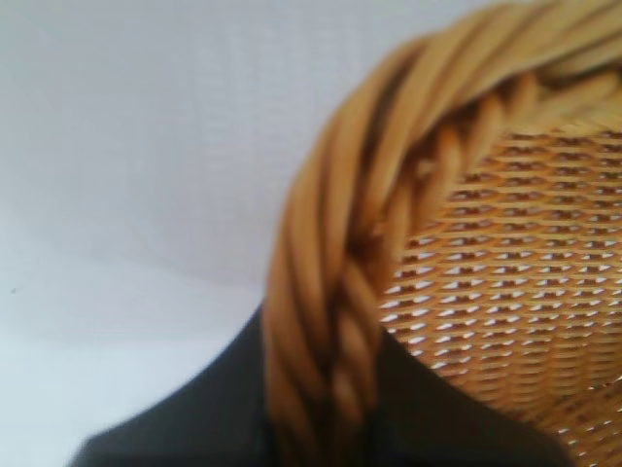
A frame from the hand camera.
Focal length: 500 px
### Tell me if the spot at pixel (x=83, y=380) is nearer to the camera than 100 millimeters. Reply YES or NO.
NO.

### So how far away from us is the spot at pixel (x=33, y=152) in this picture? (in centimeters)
Roughly 18.5 centimeters.

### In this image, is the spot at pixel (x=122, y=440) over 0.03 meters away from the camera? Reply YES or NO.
YES.

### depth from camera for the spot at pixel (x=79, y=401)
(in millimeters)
The depth is 217 millimeters.

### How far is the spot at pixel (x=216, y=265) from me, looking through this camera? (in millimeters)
The spot at pixel (x=216, y=265) sits about 217 millimeters away.

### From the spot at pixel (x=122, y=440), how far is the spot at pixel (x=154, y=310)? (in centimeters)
I get 16.4 centimeters.

